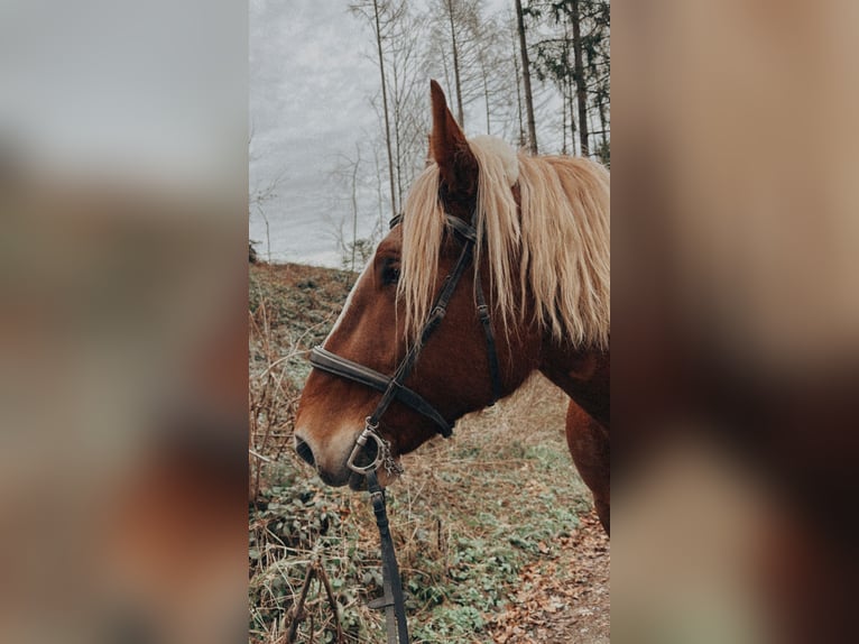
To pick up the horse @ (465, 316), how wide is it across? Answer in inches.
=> 19.7 inches
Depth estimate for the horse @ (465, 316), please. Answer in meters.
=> 0.957 meters
